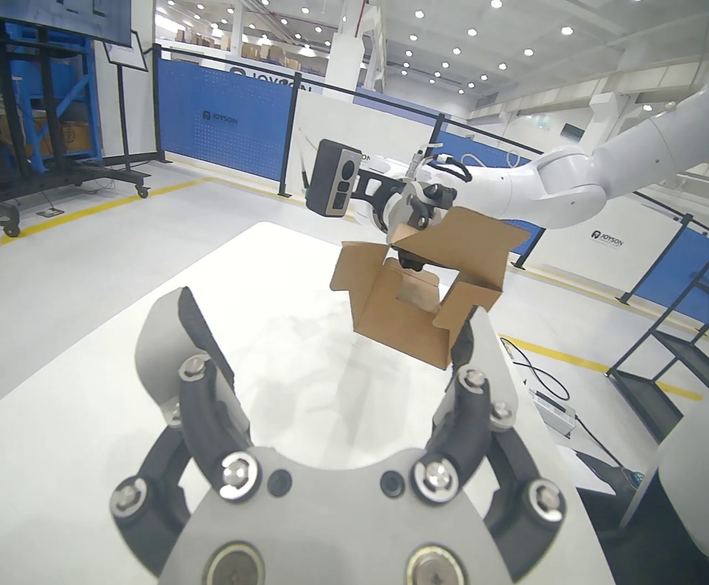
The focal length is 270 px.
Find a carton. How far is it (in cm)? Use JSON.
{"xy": [397, 307], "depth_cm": 20.0}
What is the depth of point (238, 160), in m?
2.91
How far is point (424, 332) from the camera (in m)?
0.20
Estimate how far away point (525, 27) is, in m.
3.53
